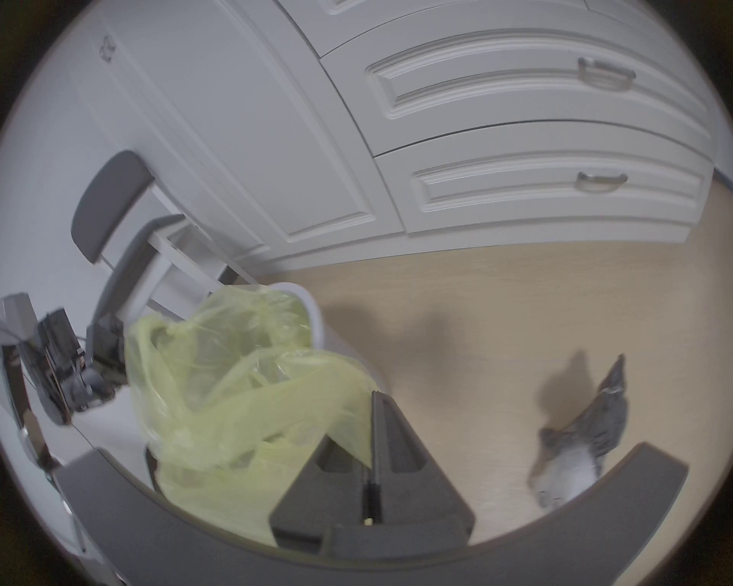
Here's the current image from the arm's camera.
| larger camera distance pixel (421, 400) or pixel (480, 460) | Pixel (421, 400) |
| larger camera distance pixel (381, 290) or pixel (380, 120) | Pixel (381, 290) |
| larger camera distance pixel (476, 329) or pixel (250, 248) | Pixel (250, 248) |
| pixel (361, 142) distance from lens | 28.2 centimeters |
